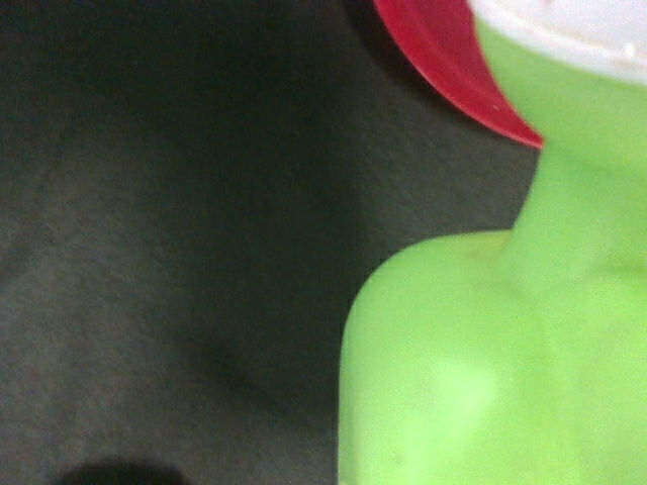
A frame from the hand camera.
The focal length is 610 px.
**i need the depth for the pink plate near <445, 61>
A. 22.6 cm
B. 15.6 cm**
A

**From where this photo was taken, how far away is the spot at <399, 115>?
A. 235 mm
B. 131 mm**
A

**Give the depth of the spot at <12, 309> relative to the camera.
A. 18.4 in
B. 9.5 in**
B

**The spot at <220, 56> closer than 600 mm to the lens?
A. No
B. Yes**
B

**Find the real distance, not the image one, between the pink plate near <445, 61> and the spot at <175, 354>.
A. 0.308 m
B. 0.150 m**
B

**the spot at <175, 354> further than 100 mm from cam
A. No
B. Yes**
B

